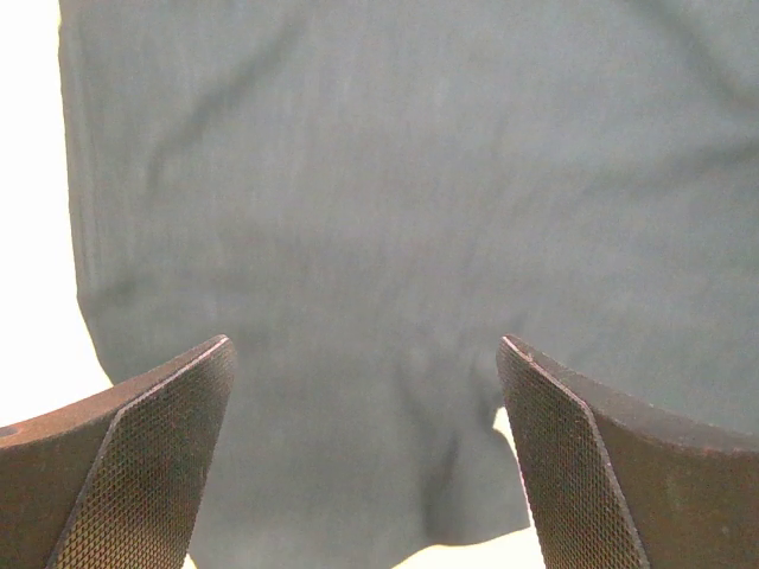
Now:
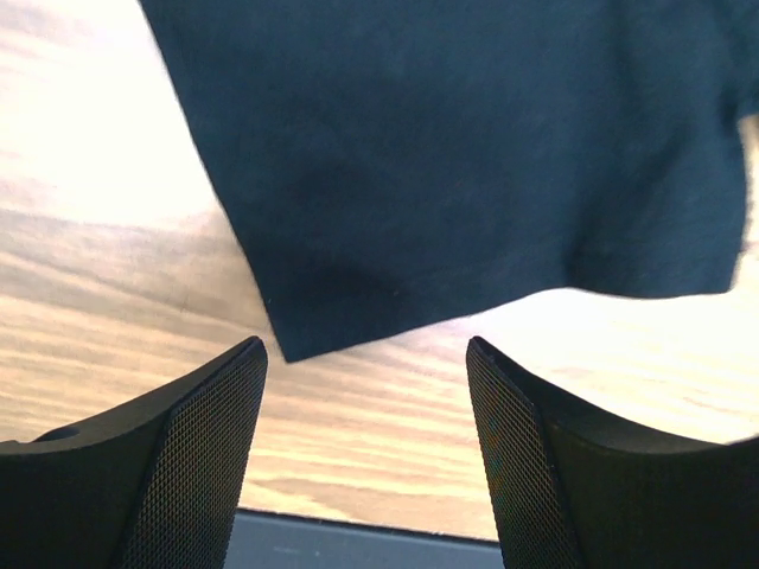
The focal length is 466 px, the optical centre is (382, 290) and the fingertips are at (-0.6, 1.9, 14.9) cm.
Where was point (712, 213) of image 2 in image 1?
[494, 477]
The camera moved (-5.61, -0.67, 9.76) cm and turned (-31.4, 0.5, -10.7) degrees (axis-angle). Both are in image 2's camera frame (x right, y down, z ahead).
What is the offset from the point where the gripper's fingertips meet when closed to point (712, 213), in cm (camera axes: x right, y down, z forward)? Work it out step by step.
In image 1: (494, 477)
Lens distortion: small
Without the rotation = (494, 477) rotated by (31.4, -0.5, 10.7) degrees = (471, 229)
Shift in x = 471 - 712 = -241 px
Pixels from centre = 471 - 382 = 89 px
Depth = (focal length · move right - pixels from centre · move ahead) / shift = (466 · (-5.61) - 89 · 9.76) / (-241) = (-2614.26 - 868.64) / (-241) = -3482.9 / (-241) = 14.5 cm
Right of the camera = (x - centre x) · depth / focal length = (712 - 382) · 14.5 / 466 = 10.3 cm
Down from the camera = (y - centre y) · depth / focal length = (213 - 290) · 14.5 / 466 = -2.4 cm
Offset = (right, down, depth) - fingertips = (10.3, -2.4, 14.5) - (-0.6, 1.9, 14.9) = (10.9, -4.3, -0.4) cm
Between the fingers? no
